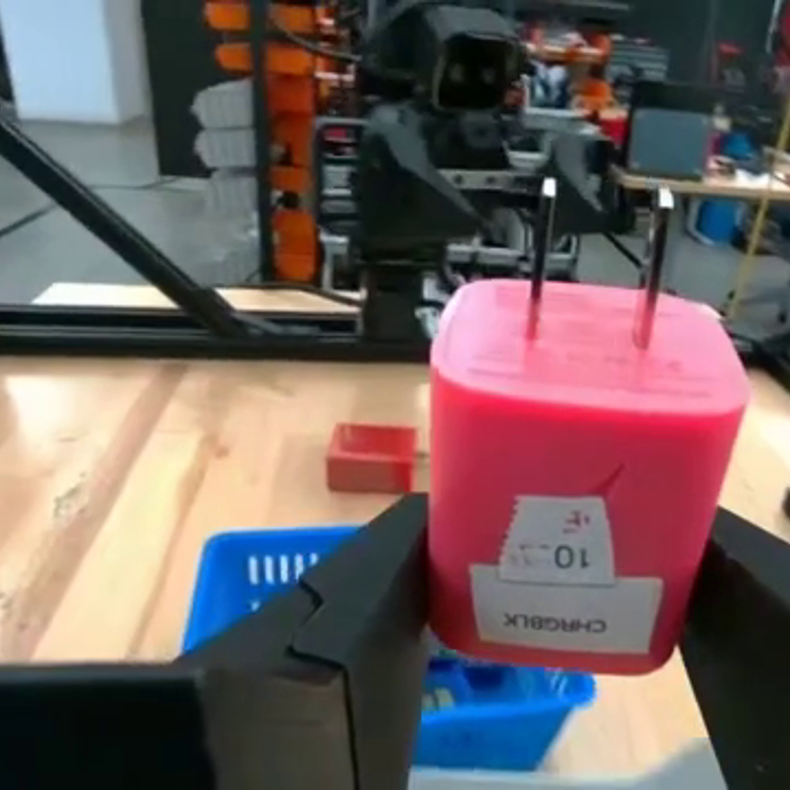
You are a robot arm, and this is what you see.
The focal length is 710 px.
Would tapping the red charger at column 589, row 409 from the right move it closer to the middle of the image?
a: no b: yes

b: yes

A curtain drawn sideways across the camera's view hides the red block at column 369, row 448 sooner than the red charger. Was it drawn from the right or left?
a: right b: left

b: left

